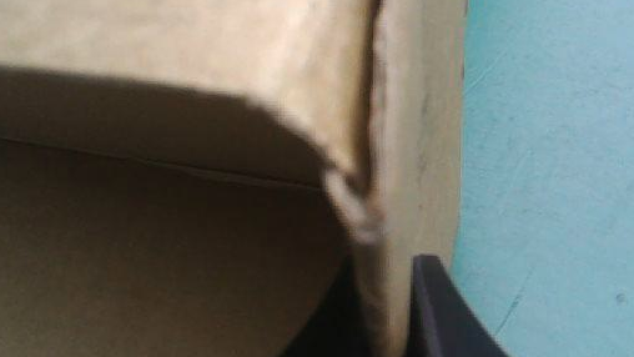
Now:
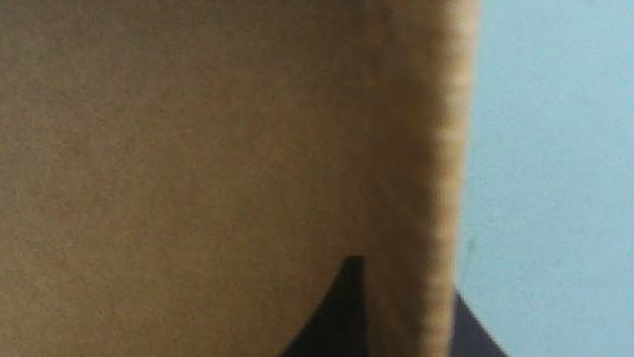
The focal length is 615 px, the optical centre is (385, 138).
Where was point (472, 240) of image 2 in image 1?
out of view
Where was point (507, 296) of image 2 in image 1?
out of view
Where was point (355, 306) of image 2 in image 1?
on the gripper
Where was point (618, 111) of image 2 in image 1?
out of view
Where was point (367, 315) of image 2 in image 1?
on the gripper
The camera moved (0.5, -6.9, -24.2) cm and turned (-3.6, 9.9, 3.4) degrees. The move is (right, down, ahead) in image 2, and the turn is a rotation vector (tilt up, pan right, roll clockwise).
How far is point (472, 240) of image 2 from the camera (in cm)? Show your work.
Same point in image 1: out of view, so can't triangulate
Depth ~ 49.7 cm
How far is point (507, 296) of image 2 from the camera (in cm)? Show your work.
Same point in image 1: out of view, so can't triangulate
Depth ~ 47.6 cm
